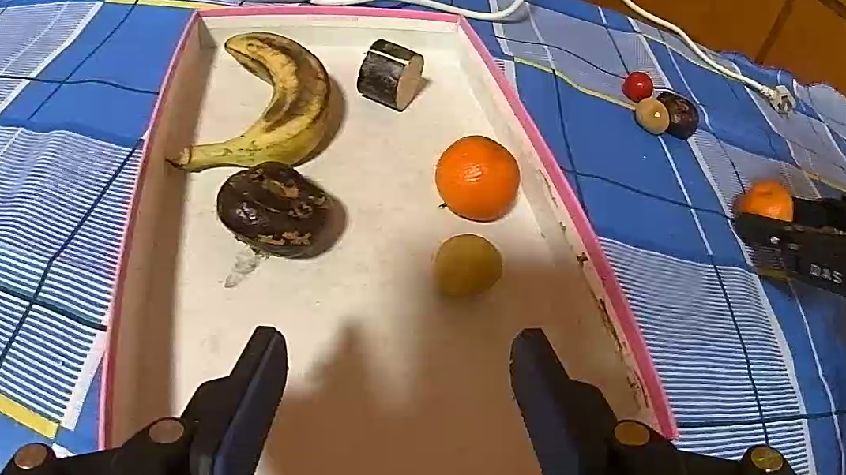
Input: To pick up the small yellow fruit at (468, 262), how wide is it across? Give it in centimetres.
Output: 2.8 cm
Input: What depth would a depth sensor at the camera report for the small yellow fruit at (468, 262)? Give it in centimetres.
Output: 19.0 cm
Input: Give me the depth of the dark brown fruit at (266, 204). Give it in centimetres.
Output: 17.9 cm
